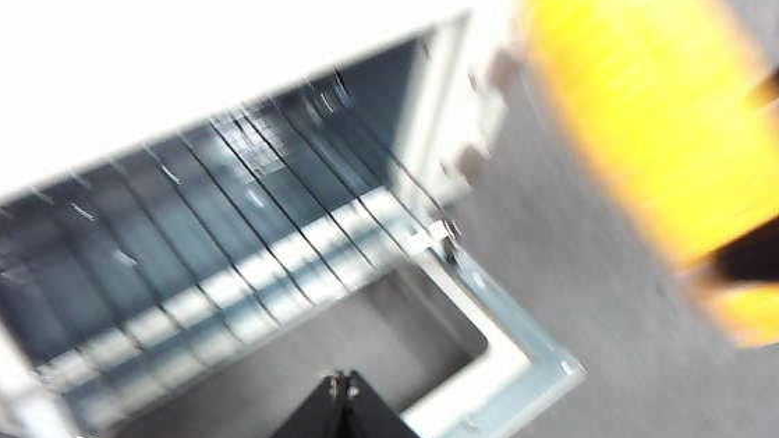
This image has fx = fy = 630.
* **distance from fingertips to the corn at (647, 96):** 12.7 cm
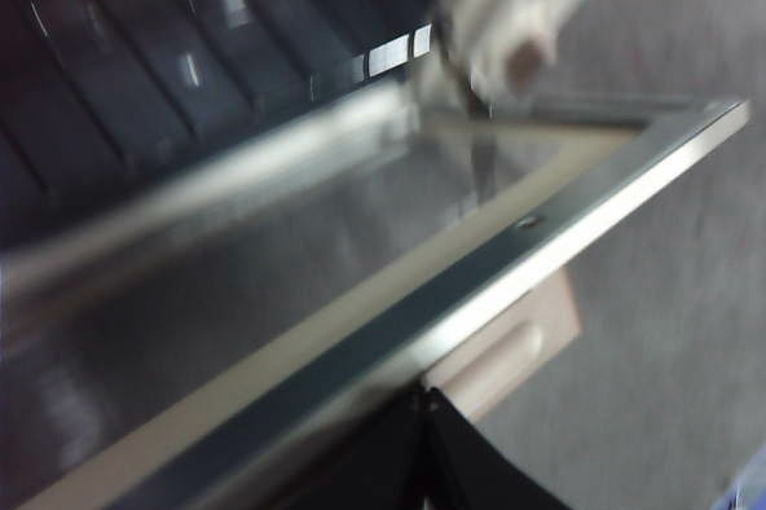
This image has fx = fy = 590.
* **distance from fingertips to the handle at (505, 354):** 3.7 cm
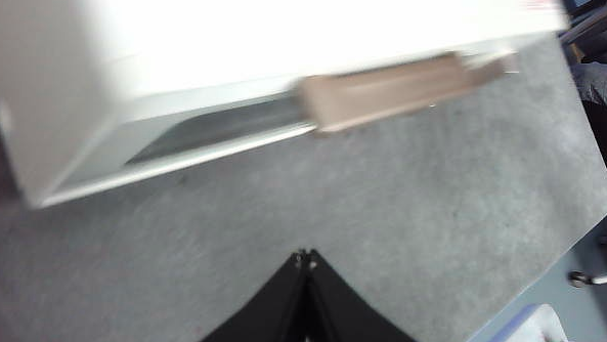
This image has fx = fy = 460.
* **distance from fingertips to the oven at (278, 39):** 10.0 cm
